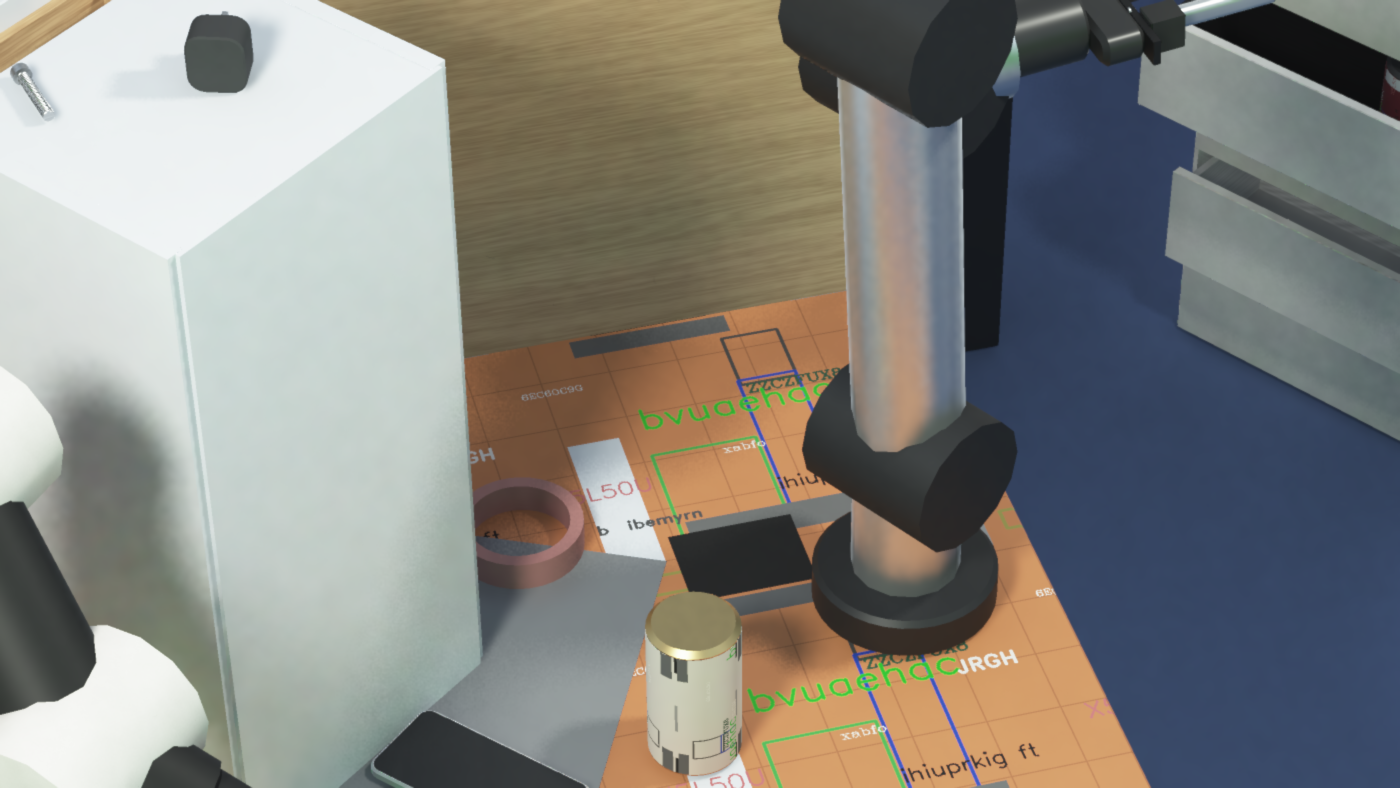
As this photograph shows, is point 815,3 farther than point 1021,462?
No

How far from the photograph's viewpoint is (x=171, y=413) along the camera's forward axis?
2.302 meters

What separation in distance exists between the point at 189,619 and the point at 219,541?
0.082 m

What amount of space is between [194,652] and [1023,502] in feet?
5.732

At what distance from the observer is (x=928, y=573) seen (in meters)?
2.690

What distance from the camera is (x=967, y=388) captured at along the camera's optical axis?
4.196 m

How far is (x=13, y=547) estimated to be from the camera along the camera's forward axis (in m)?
2.099

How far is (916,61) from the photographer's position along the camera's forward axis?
2.327 metres

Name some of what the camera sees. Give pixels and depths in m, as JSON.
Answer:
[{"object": "charger", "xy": [218, 53], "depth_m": 2.316}]

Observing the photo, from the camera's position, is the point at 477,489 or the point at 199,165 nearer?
the point at 199,165

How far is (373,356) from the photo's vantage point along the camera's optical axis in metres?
2.426

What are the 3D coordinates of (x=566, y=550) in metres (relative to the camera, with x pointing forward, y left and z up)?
(2.756, 0.098, -0.115)

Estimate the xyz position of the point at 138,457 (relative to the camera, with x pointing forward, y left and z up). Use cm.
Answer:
(235.5, 35.2, -4.0)

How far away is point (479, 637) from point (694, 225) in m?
0.547

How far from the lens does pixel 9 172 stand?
2.277m

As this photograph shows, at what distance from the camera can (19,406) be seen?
83.47 inches

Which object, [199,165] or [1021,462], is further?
[1021,462]

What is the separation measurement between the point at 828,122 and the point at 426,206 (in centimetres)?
73.7
